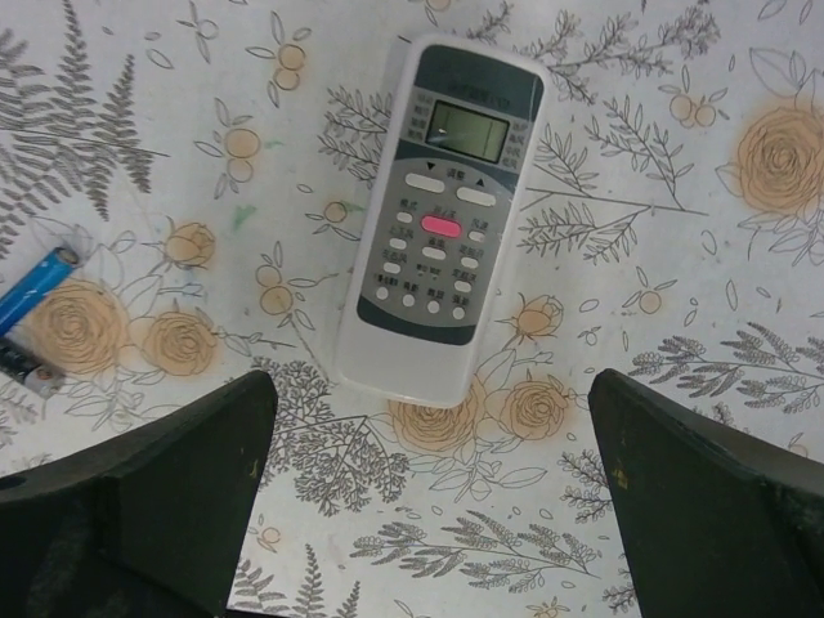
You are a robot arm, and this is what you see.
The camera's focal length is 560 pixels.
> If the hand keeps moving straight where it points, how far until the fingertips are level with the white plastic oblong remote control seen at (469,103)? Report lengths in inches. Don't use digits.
Four inches.
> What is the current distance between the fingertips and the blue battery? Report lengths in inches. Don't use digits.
Six inches.
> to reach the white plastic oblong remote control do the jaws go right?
Yes.
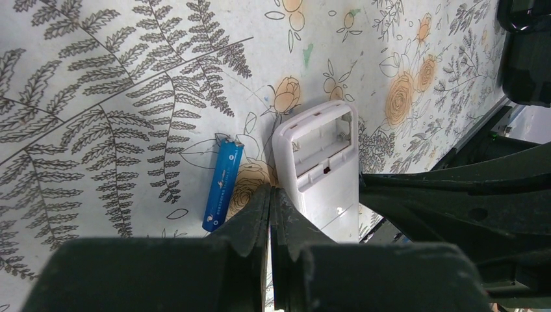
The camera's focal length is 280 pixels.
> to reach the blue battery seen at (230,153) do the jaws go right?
No.
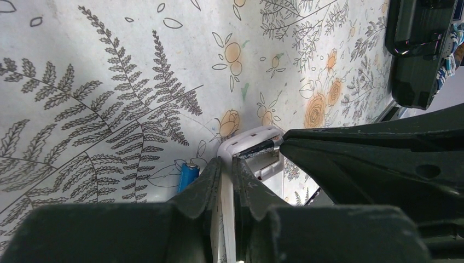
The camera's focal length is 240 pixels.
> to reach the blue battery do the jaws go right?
No.
